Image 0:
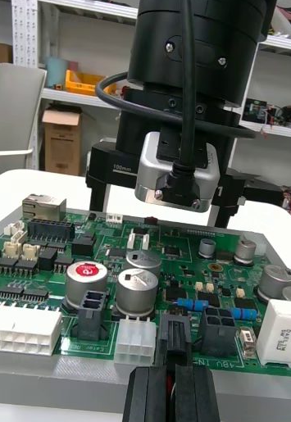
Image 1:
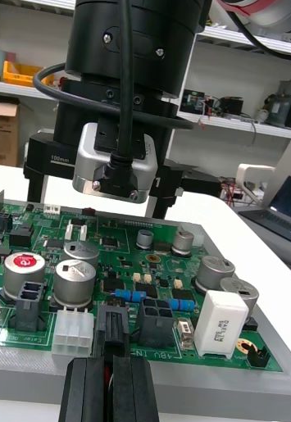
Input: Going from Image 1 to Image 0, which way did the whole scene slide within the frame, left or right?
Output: right
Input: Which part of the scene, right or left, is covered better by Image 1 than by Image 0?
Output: right
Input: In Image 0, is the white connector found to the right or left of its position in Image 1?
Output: right
